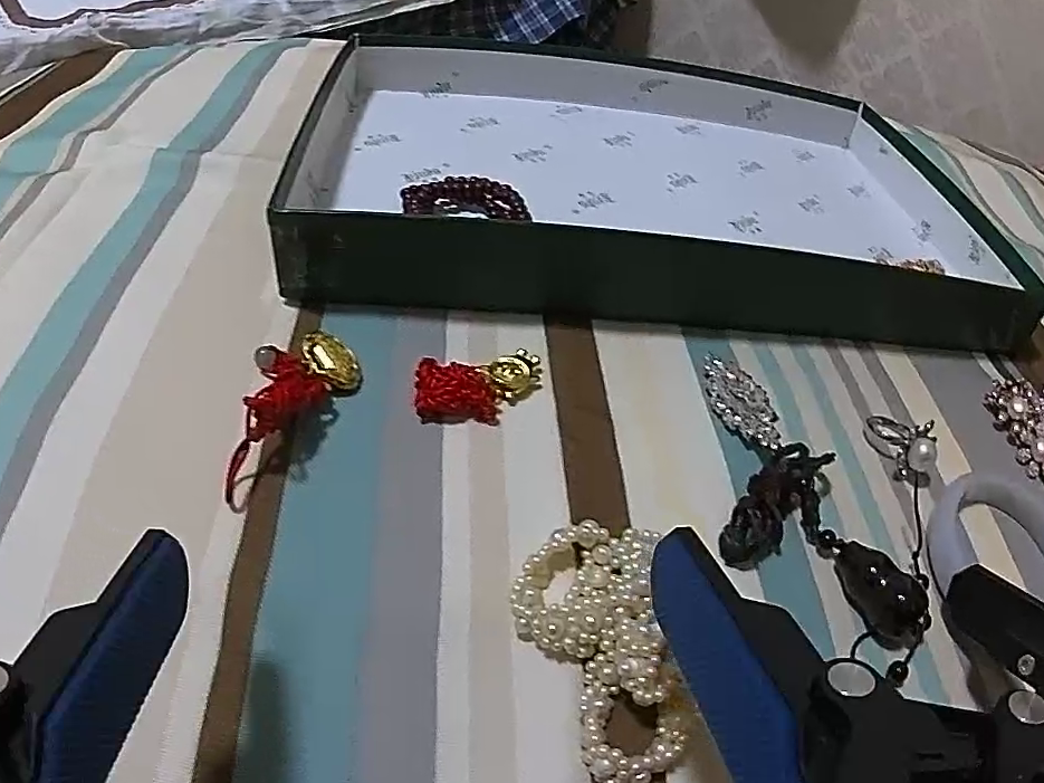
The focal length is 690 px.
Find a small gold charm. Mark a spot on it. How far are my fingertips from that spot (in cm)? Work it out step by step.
Where the fingertips would meet: pixel (420, 539), depth ≈ 13.1 cm
Small gold charm: pixel (324, 352), depth ≈ 20.1 cm
Forward = object depth − fingertip depth = 20.1 − 13.1 = 7.0 cm
Right of the fingertips ≈ -2.8 cm
Down from the fingertips ≈ -3.7 cm
Straight-line distance = √(forward² + right² + down²) = √(7.0² + (-2.8)² + (-3.7)²) = 8.4 cm
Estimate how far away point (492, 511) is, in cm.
17.1
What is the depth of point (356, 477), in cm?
17.7
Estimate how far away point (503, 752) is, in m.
0.124
